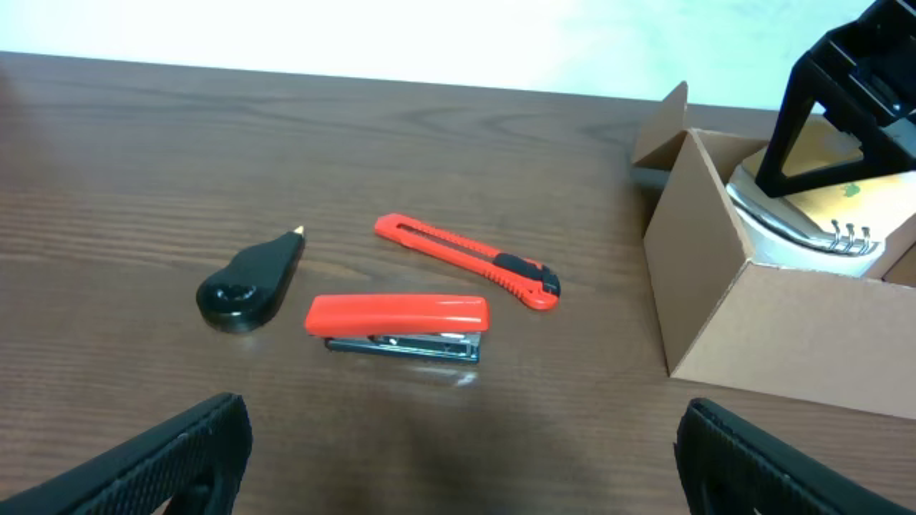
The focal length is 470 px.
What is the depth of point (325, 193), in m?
0.395
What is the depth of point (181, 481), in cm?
7.5
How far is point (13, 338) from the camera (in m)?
0.268
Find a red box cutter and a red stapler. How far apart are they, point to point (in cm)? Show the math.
Red box cutter: at (523, 276), depth ≈ 32.0 cm
Red stapler: at (418, 326), depth ≈ 25.5 cm
Offset in the image plane ≈ 7.0 cm
Depth offset = 32.0 - 25.5 = 6.5 cm
Distance = √(offset in the image plane² + depth offset²) = √(7.0² + 6.5²) = 9.6 cm
